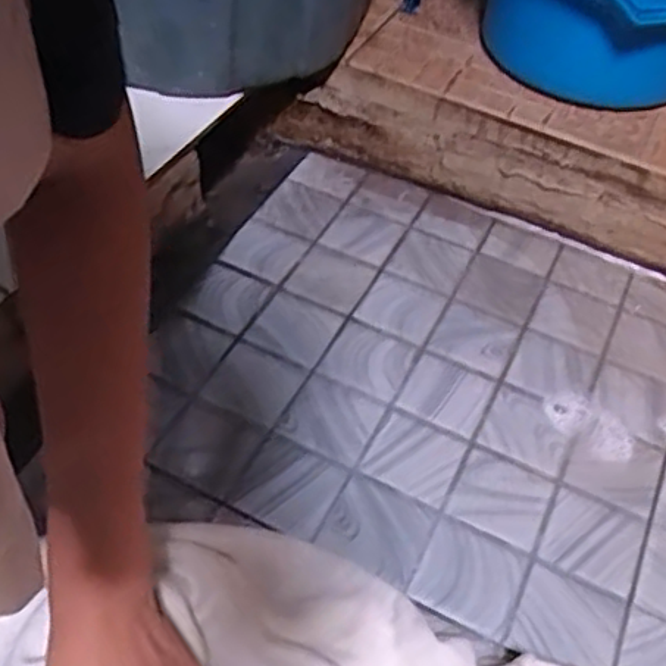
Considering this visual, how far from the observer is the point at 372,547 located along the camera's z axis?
0.551m

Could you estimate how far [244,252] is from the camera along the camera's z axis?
2.425 ft

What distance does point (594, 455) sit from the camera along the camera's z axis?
614mm

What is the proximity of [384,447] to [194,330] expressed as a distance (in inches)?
7.20

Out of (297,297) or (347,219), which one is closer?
(297,297)

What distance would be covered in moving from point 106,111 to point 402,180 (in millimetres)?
532

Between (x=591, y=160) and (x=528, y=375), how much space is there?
22.6cm

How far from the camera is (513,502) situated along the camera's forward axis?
58.6 centimetres

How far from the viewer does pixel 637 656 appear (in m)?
0.522

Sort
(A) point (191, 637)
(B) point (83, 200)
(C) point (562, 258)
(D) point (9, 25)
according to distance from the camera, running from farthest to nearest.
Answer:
(C) point (562, 258) → (A) point (191, 637) → (B) point (83, 200) → (D) point (9, 25)

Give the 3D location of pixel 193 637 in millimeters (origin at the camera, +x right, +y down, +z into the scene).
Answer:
(-76, 166, 454)

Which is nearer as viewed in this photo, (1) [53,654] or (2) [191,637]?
(1) [53,654]

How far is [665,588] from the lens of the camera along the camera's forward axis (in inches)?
21.62

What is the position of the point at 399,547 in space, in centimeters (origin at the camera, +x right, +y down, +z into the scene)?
(4.4, 14.2, 55.4)

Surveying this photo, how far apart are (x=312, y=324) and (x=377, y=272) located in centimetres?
8.9

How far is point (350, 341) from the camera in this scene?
672 millimetres

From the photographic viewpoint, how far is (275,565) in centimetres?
51.5

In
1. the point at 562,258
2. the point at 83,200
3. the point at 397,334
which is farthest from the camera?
the point at 562,258

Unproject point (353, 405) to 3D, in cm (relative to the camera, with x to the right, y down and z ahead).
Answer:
(1.6, 5.4, 62.9)

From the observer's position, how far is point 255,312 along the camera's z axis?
2.274 feet

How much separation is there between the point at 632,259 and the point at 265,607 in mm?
460

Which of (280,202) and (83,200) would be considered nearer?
(83,200)

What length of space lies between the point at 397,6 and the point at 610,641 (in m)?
0.677
